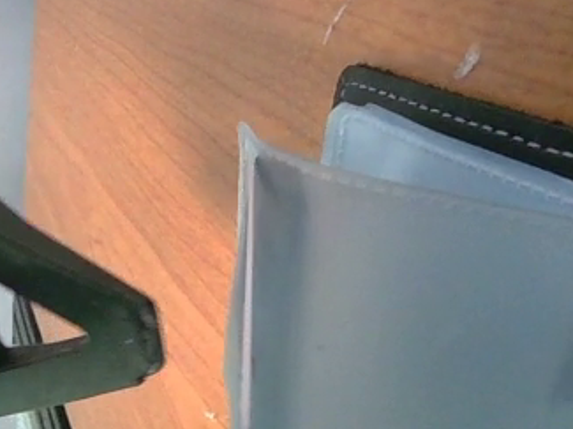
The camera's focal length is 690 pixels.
Measured from the camera, the spot at x=106, y=25 is thirty centimetres away.
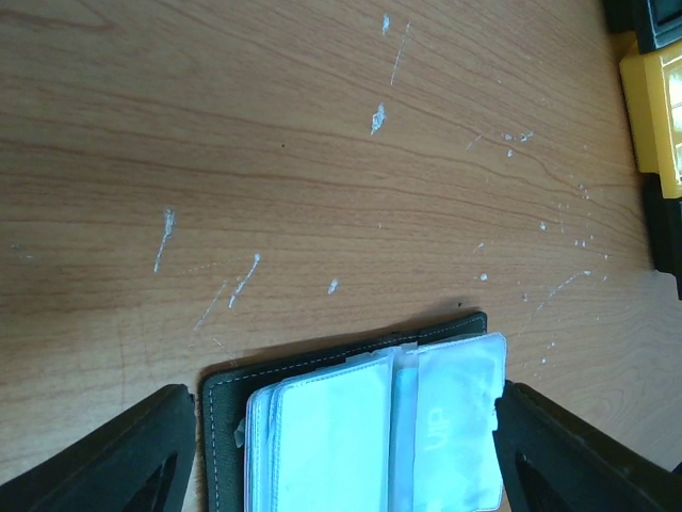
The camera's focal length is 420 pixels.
Measured from the camera, the spot at x=505, y=83 is twenty-two centimetres away.
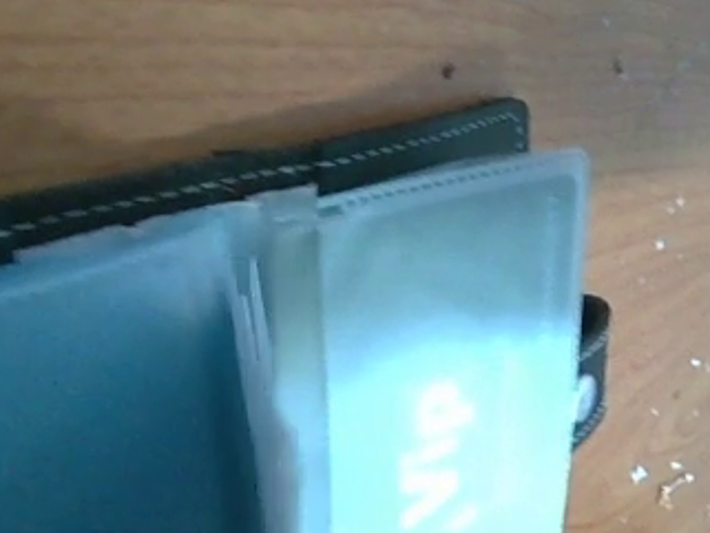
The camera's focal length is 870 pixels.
Measured from the camera, the spot at x=675, y=481 is twenty-eight centimetres away.
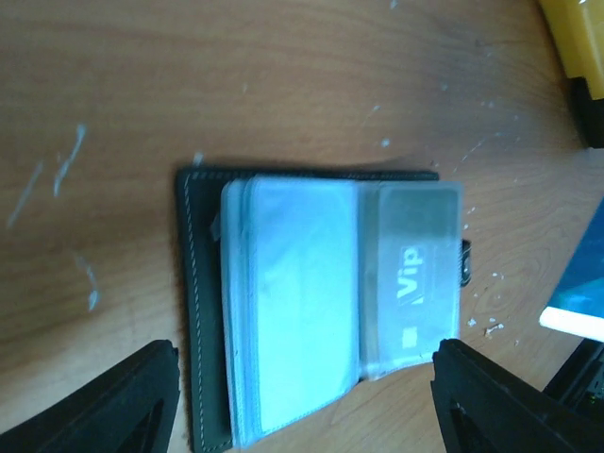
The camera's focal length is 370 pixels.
Measured from the camera, the spot at x=247, y=92 is fourteen centimetres away.
